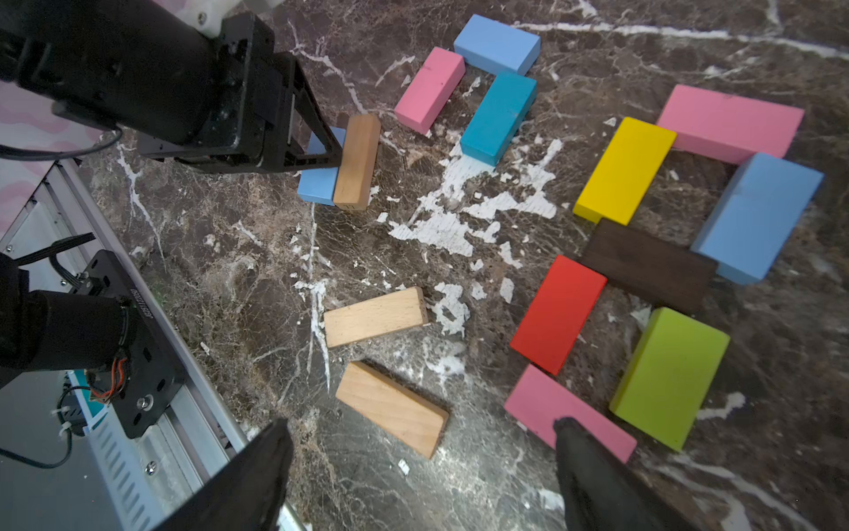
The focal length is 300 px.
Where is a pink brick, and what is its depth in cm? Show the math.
Location: (429, 90)
Edges: (414, 78), (447, 100)
Size in the image = √((447 - 414)² + (100 - 78)²) = 40 px
True size ≈ 3.2 cm
Distance = focal length × true size / size in the image = 300 × 3.2 / 40 = 24.0 cm
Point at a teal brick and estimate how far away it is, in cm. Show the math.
Location: (498, 117)
Edges: (479, 106), (518, 128)
Size in the image = √((518 - 479)² + (128 - 106)²) = 45 px
True size ≈ 3.3 cm
Distance = focal length × true size / size in the image = 300 × 3.3 / 45 = 22.0 cm
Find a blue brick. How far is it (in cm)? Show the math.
Location: (498, 43)
Edges: (459, 34), (534, 61)
Size in the image = √((534 - 459)² + (61 - 34)²) = 80 px
True size ≈ 6.4 cm
Distance = focal length × true size / size in the image = 300 × 6.4 / 80 = 24.0 cm
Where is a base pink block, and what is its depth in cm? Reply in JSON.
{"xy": [551, 400], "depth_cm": 16.5}
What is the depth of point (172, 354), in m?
0.276
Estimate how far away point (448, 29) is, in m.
0.262
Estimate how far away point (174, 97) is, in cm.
14.1
